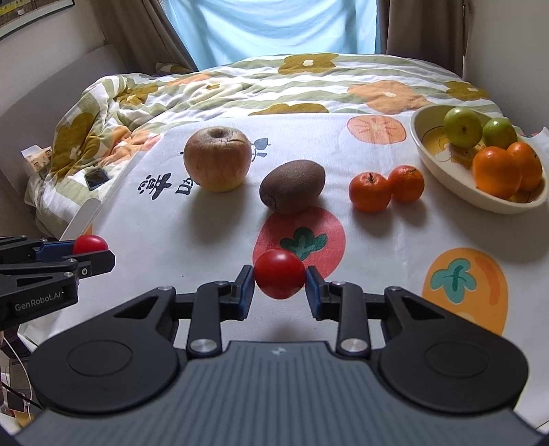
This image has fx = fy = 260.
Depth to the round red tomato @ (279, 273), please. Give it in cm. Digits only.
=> 13
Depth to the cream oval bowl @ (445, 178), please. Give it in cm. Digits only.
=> 21
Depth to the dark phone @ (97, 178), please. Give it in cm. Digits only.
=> 72
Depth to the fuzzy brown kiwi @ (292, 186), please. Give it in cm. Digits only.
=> 22
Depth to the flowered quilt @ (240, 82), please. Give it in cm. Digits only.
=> 100
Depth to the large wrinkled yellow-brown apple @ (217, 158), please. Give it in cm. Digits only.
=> 24
